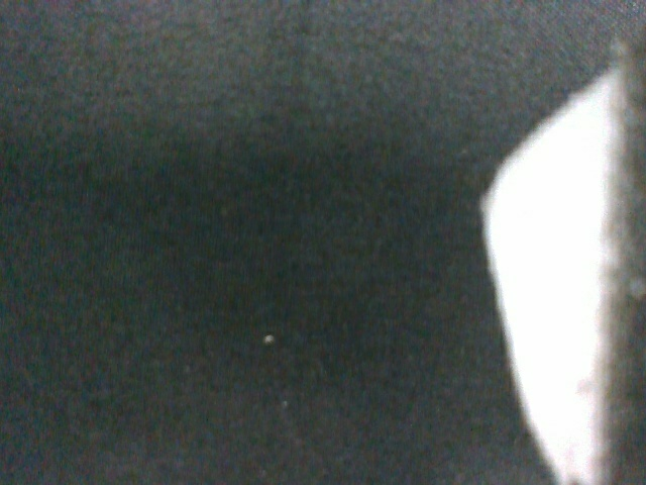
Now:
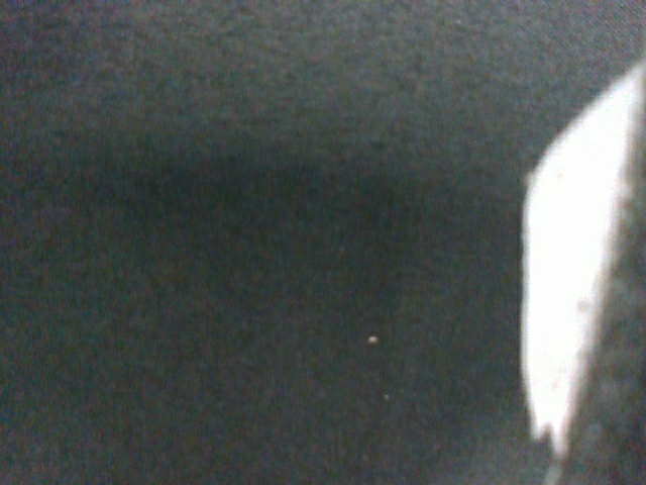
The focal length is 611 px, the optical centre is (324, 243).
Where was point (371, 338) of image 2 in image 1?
[267, 338]
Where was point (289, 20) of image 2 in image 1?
out of view
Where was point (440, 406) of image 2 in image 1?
[346, 413]
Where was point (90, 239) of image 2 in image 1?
out of view
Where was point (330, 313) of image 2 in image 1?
[220, 311]
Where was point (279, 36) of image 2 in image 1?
out of view
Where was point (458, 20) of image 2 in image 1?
out of view
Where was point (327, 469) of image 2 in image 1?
out of view
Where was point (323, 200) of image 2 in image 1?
[210, 182]
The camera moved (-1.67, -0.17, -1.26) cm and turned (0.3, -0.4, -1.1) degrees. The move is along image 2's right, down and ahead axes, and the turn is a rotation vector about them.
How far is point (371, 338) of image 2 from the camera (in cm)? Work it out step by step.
Match in image 1: (267, 338)
Lens distortion: small
With the camera's turn undone = (267, 338) rotated by (-0.3, 0.4, 1.1) degrees = (269, 340)
Parallax in x = 269 - 371 = -102 px
Pixels from centre = 269 - 324 = -55 px
Depth = (focal length · move right - pixels from centre · move ahead) / parallax = (611 · (-1.67) - (-55) · (-1.26)) / (-102) = (-1020.37 - 69.3) / (-102) = -1089.67 / (-102) = 10.7 cm
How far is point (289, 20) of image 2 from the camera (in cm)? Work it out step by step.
Match in image 1: out of view, so can't triangulate
Depth ≈ 10.8 cm
